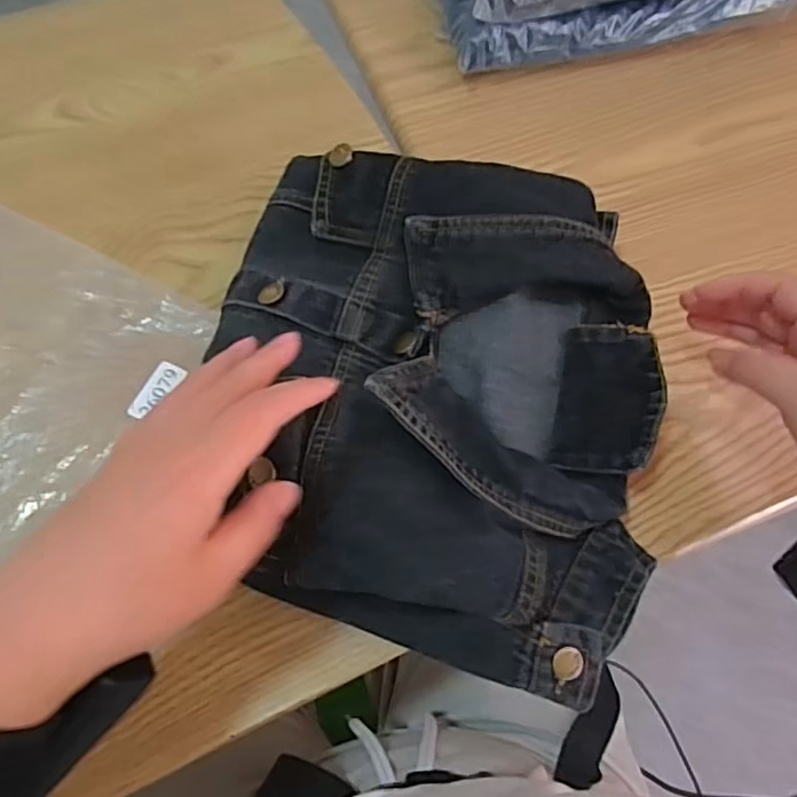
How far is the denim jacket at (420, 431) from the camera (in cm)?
36.1
